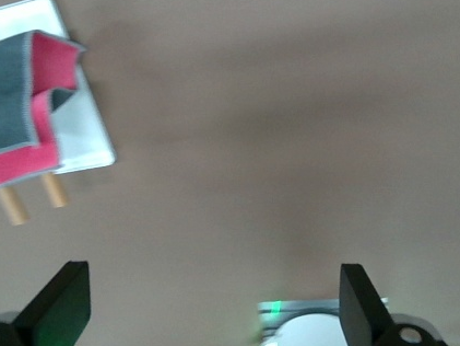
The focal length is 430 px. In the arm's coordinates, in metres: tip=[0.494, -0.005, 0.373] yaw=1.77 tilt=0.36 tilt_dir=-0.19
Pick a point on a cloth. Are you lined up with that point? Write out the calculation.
Cloth: at (1, 97)
Spot straight below the gripper: (277, 35)
Gap right in the image ≈ -0.290 m
Gap up in the image ≈ -0.043 m
Image right, in the arm's axes = (cos(yaw), sin(yaw)) = (cos(1.77), sin(1.77)) = (-0.198, 0.980)
Image up, in the arm's axes = (-sin(yaw), cos(yaw)) = (-0.980, -0.198)
Move = gap right * image right + gap up * image up = -0.290 * (-0.198, 0.980) + (-0.043) * (-0.980, -0.198) = (0.100, -0.276) m
Target = tip + move = (0.494, -0.005) + (0.100, -0.276) = (0.594, -0.281) m
Length of the move = sqrt(0.100^2 + (-0.276)^2) = 0.294 m
Lined up (within 0.02 m)? 0.294 >= 0.02, so no
